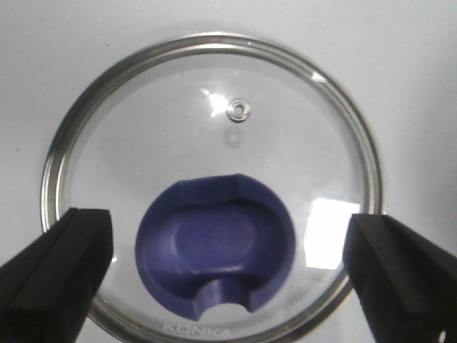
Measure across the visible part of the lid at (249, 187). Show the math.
Actual span ≈ 17.9 cm
Edge pixels: (41, 187), (382, 187)
Span in pixels = 382 - 41 = 341 px
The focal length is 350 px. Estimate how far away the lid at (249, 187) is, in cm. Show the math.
Depth = focal length × actual span / span in pixels = 350 × 17.9 / 341 = 18.4 cm
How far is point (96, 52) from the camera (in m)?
0.173
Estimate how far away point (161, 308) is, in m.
0.199
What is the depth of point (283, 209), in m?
0.134
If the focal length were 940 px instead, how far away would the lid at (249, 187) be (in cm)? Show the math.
Depth = focal length × actual span / span in pixels = 940 × 17.9 / 341 = 49.3 cm
